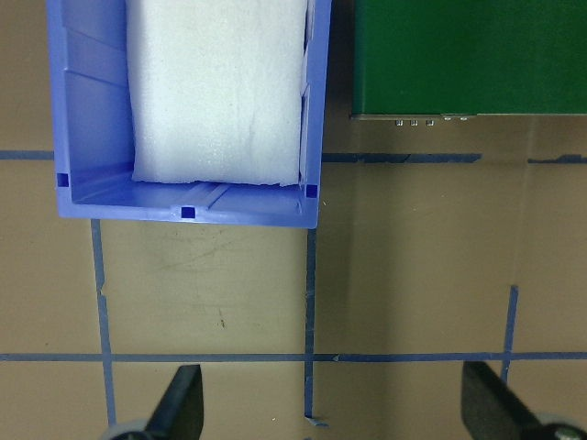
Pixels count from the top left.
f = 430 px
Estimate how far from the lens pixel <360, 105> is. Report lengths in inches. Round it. 15 in.
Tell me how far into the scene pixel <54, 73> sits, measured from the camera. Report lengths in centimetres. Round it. 31 cm, roughly.
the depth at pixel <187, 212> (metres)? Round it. Estimated at 0.33 m.
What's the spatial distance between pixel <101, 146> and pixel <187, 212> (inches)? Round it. About 4 in.
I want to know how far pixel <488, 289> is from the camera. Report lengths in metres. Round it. 0.50 m, roughly.
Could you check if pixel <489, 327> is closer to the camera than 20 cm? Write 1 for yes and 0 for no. 0
